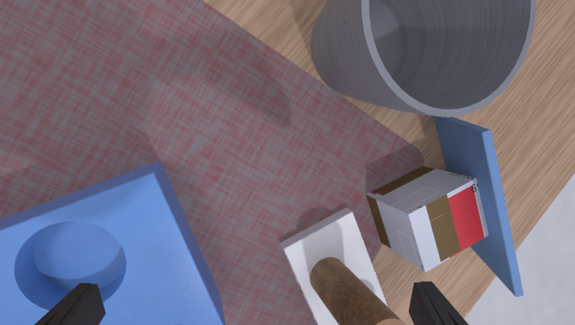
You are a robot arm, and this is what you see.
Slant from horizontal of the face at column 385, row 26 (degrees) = 0
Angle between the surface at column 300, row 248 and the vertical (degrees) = 90
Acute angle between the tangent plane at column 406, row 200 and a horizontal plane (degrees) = 90
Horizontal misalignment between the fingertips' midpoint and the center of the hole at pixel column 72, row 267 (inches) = 3
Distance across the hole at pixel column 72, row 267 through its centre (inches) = 2
